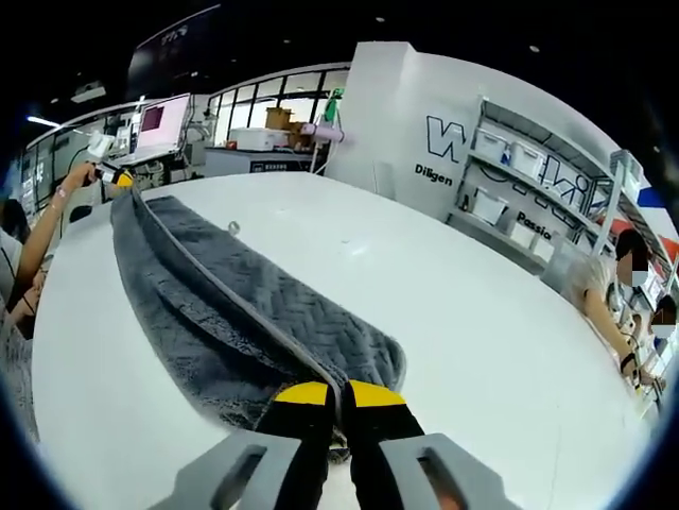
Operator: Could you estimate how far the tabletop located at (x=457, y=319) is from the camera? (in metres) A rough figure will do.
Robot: 0.31
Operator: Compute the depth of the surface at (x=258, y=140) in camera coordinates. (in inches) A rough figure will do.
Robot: 74
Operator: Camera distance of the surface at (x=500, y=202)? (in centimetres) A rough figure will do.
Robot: 157
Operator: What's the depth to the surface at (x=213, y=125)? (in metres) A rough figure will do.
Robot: 3.33
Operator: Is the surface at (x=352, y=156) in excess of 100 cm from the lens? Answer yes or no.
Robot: yes
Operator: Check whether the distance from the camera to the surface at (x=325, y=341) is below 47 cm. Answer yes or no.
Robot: yes
